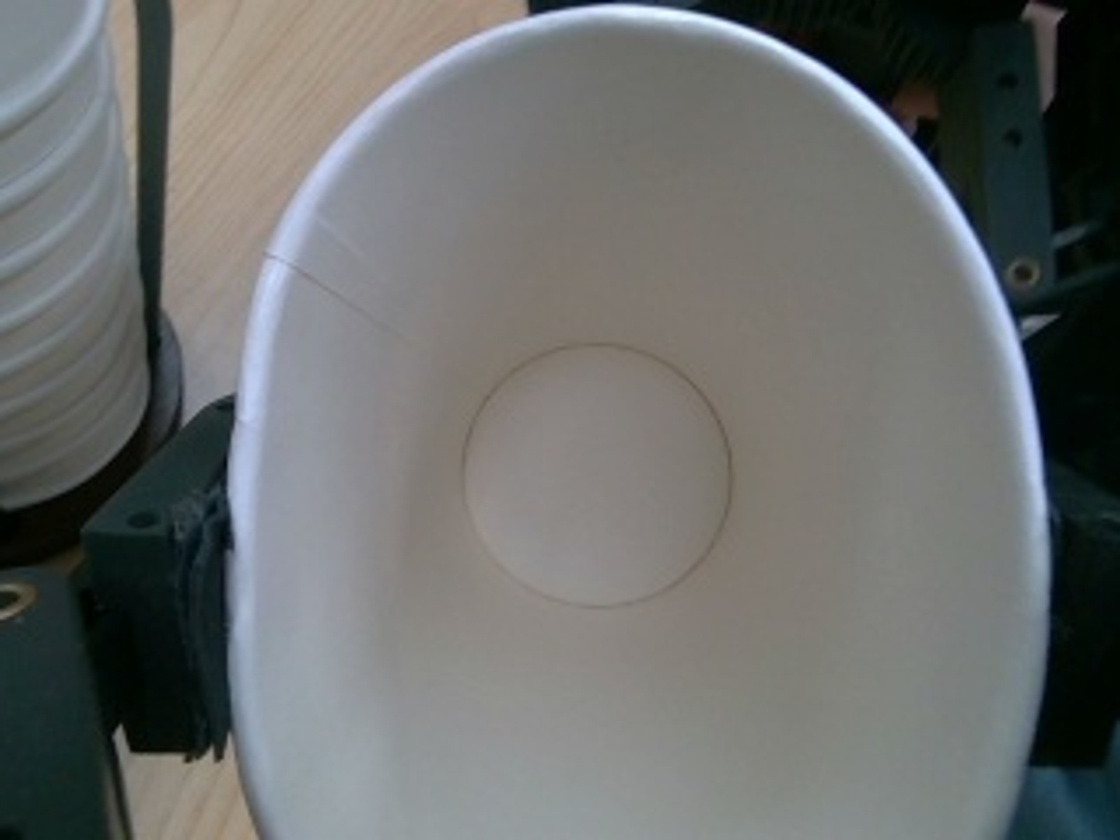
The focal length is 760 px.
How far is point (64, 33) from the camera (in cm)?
11.4
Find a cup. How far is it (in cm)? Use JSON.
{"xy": [600, 456], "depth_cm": 13.0}
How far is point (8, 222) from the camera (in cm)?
12.2
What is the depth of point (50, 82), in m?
0.115
